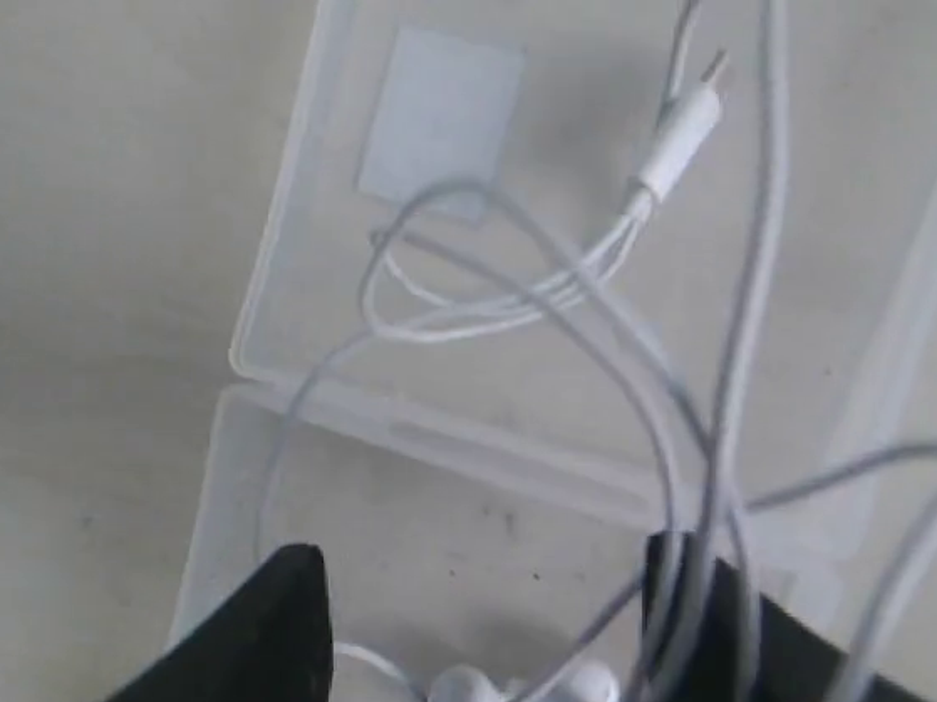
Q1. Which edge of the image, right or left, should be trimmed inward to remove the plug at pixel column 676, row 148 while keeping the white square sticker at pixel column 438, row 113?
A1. Right.

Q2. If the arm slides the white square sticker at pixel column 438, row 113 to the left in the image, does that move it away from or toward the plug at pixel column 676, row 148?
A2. Away from.

